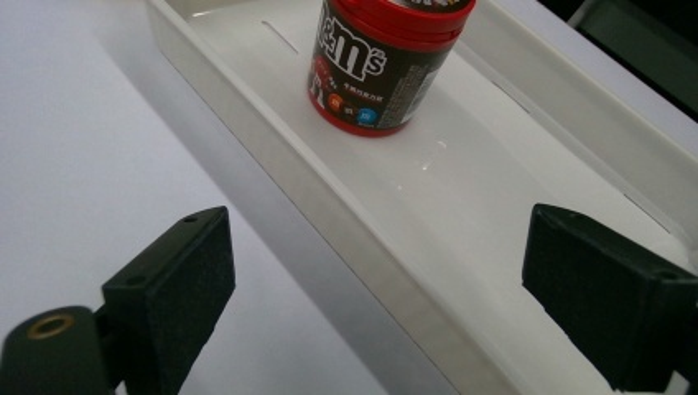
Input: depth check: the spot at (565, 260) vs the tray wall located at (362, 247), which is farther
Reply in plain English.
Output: It would be the tray wall located at (362, 247).
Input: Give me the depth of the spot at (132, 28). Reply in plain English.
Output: It's 20 centimeters away.
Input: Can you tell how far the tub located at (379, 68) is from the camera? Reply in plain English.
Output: Maybe 16 centimeters.
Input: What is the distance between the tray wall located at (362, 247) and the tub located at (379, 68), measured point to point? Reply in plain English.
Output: They're about 8 centimeters apart.
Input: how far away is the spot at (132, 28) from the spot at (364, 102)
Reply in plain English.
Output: Estimated: 14 centimeters.
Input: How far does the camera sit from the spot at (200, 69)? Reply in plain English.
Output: Roughly 16 centimeters.
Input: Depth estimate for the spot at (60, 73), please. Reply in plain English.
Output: Its depth is about 17 centimeters.
